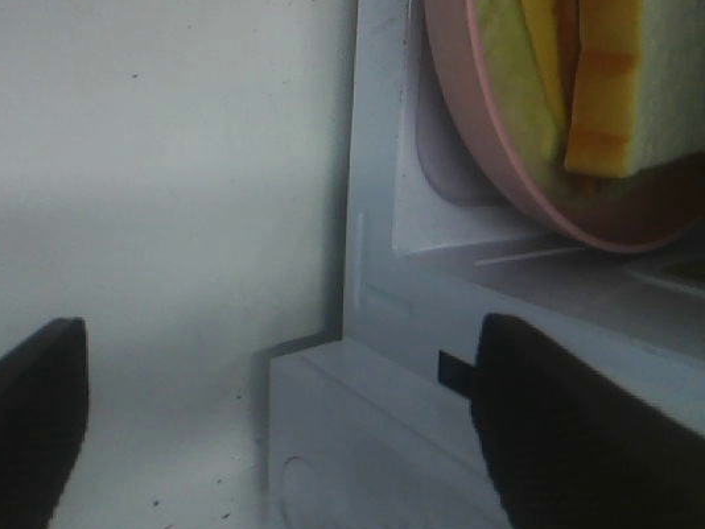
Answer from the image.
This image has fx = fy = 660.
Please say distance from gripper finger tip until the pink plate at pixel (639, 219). 19.4 cm
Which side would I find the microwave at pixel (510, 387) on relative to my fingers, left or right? right
